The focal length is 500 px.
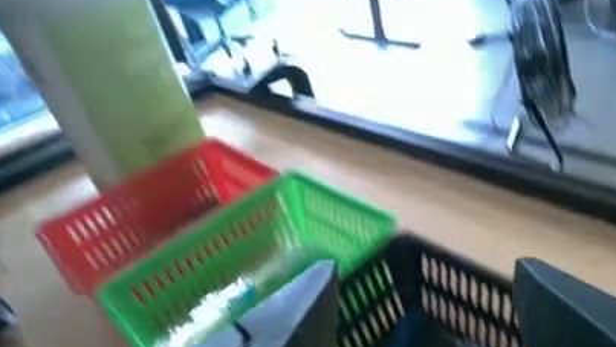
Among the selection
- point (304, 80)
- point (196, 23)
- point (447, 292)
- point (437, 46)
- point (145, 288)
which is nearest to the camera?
point (447, 292)

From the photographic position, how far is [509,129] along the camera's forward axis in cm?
193.4

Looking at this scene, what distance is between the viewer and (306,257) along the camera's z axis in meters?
0.35

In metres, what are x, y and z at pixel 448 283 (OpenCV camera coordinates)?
(0.079, 0.062, 0.267)

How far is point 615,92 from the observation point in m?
2.08

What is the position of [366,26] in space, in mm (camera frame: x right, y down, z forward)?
(425, -1047, 3549)

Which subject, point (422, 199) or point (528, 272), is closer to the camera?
point (528, 272)

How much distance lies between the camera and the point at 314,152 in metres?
0.51

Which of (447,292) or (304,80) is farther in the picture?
(304,80)

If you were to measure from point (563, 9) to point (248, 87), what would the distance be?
316.5 cm

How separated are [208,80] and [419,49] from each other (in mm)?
2439

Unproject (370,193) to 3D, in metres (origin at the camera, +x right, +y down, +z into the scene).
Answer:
(0.055, 0.017, 0.426)

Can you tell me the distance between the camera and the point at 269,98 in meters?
0.63

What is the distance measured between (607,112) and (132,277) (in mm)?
2168

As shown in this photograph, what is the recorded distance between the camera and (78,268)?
1.276 ft

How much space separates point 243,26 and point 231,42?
8.28 inches

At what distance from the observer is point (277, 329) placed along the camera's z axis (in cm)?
7.2

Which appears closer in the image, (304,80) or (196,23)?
(304,80)

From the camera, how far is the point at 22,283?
441 millimetres

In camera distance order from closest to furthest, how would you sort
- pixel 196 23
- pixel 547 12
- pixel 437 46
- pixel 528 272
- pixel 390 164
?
1. pixel 528 272
2. pixel 390 164
3. pixel 547 12
4. pixel 437 46
5. pixel 196 23

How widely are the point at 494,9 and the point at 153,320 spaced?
345.6 cm

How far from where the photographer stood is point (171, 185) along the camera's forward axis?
1.458 ft

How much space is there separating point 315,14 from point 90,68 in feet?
12.66
